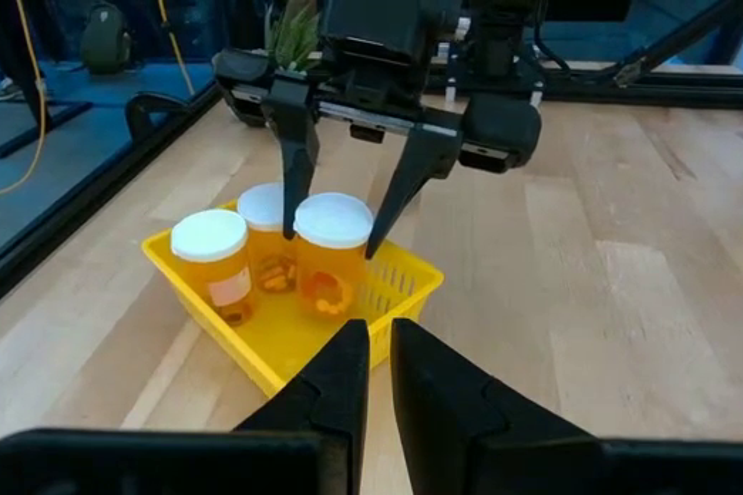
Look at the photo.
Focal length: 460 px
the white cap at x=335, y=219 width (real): 4.4 centimeters
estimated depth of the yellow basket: 29.4 centimeters
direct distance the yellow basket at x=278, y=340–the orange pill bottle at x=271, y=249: 5.9 centimeters
